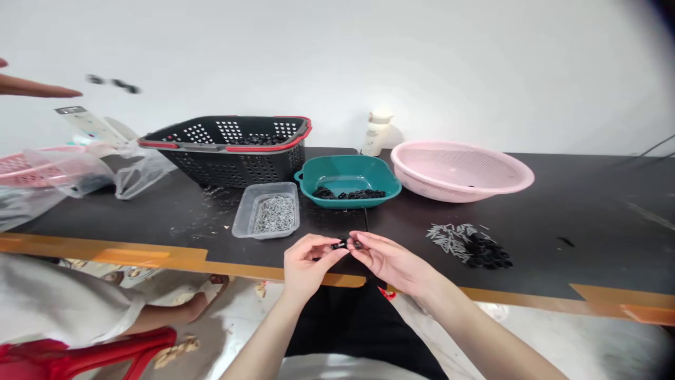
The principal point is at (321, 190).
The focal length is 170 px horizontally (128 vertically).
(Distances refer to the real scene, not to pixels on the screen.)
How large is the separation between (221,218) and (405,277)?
15.05 inches

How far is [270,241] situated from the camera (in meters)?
0.347

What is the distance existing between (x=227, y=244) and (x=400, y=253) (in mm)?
317

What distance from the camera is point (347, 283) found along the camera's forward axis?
0.271 meters

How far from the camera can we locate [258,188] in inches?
15.81

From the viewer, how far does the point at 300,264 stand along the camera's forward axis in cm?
22.6

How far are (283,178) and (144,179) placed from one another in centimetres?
39.5

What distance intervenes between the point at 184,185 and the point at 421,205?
2.204 ft

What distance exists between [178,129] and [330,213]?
1.599 feet

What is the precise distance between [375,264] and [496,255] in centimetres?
23.1

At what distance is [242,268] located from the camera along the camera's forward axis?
0.951ft

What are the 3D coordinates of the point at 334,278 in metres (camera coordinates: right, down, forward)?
(0.022, 0.191, 0.275)

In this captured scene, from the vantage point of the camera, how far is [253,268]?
291 millimetres

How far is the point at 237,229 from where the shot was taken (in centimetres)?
29.7

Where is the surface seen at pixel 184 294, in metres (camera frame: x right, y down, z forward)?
(-0.700, 0.711, 0.864)

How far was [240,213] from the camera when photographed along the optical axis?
32.9 cm

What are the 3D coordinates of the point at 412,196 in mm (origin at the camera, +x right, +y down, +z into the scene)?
(249, 24, 455)

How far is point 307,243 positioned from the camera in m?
0.231
